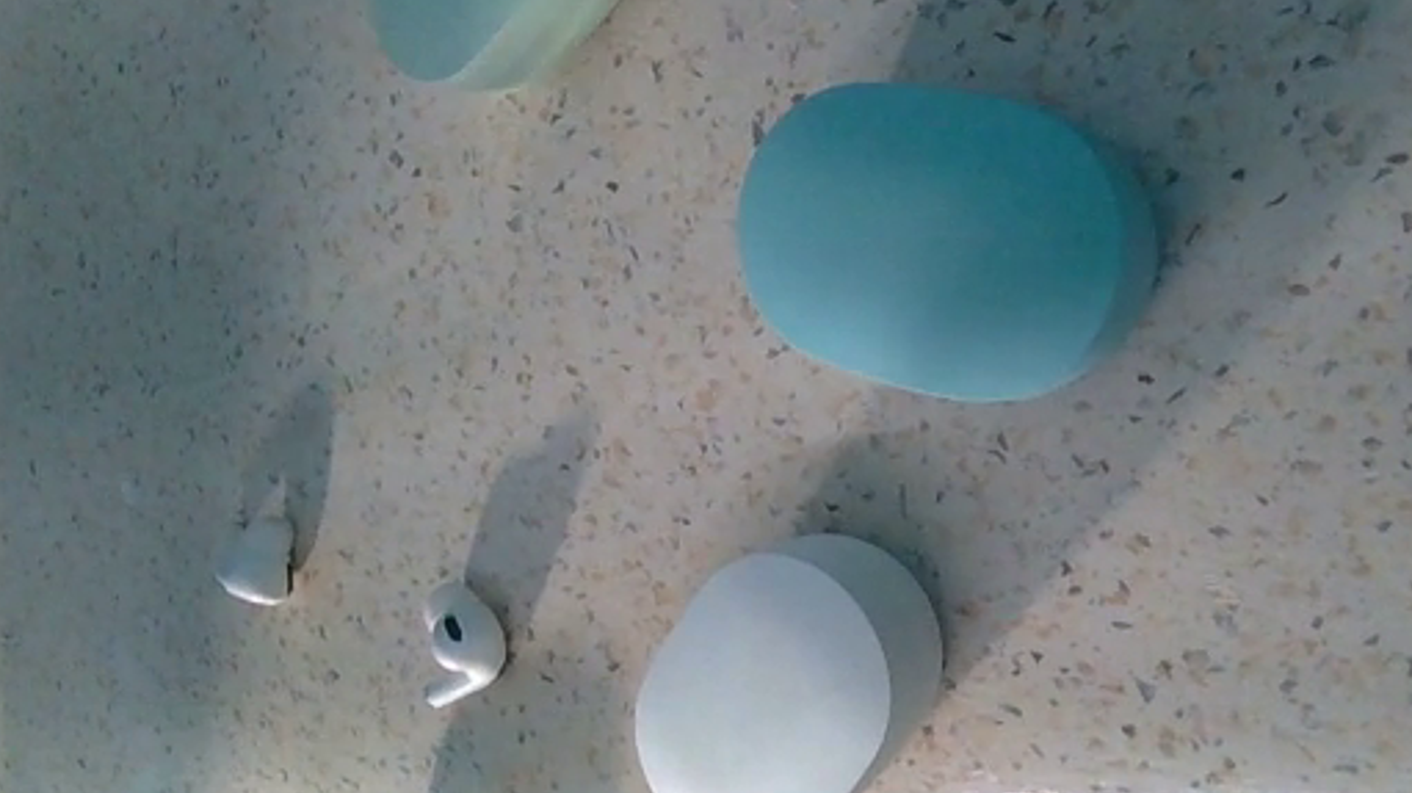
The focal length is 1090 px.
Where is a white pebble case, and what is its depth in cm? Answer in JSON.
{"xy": [783, 703], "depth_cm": 16.9}
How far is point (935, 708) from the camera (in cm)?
18.4
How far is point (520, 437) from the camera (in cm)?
23.0
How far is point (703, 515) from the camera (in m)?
0.21
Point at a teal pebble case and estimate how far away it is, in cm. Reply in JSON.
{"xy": [949, 239], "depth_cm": 14.3}
